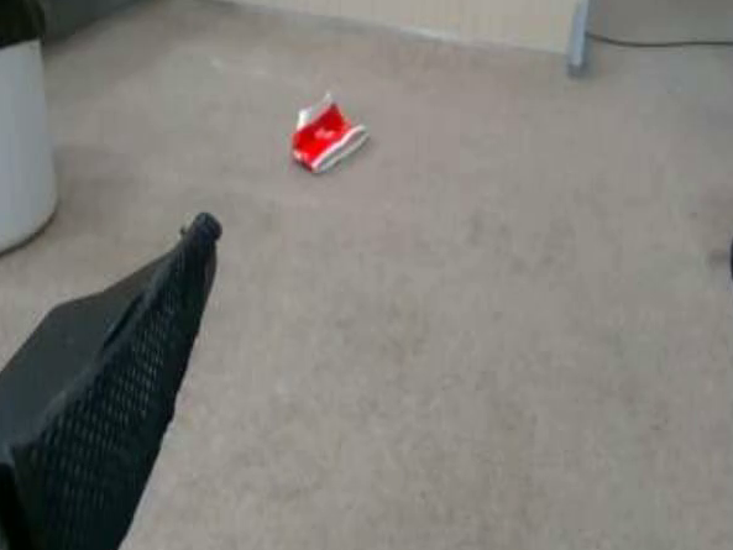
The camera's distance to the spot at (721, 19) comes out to 2.01 m.
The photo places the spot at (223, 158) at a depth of 1.06 m.
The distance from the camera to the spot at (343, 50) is 1.52 m.
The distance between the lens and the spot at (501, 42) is 1.61 m.
